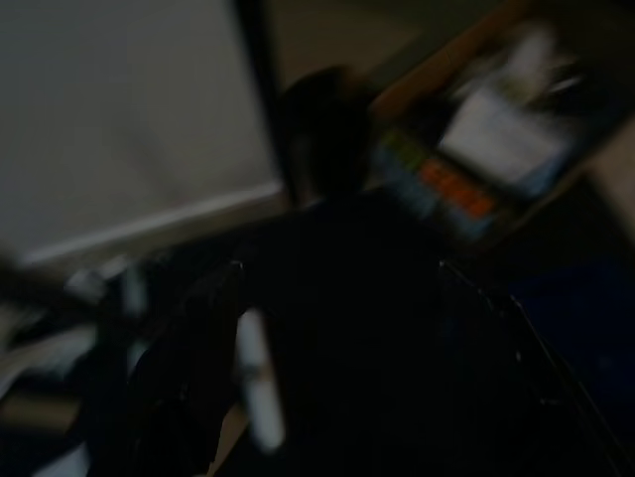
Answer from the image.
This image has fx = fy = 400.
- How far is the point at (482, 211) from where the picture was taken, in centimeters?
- 52.4 centimeters or so.
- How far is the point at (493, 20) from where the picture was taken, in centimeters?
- 63.8 centimeters or so.
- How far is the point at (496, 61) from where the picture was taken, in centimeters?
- 63.4 centimeters or so.
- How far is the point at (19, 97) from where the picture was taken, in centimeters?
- 36.9 centimeters or so.
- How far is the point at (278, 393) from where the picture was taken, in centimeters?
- 57.6 centimeters or so.
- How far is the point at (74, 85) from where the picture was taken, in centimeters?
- 37.4 centimeters or so.
